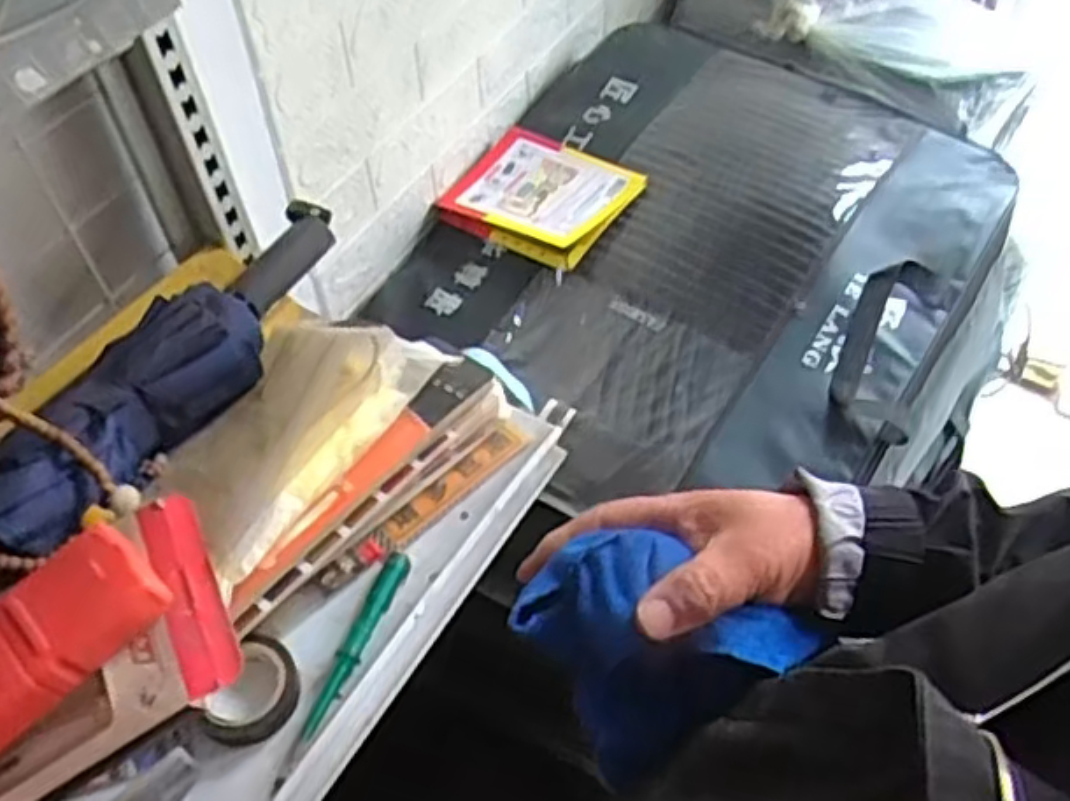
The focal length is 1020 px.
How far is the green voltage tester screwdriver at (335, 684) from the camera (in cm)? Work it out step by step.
Edge pixels: (405, 553), (275, 787)
True span parallel to the image plane ≈ 16.5 cm
Span in pixels = √((405 - 275)² + (787 - 553)²) = 268 px
Distance from the camera = focal length × true span / span in pixels = 1020 × 16.5 / 268 = 62.8 cm
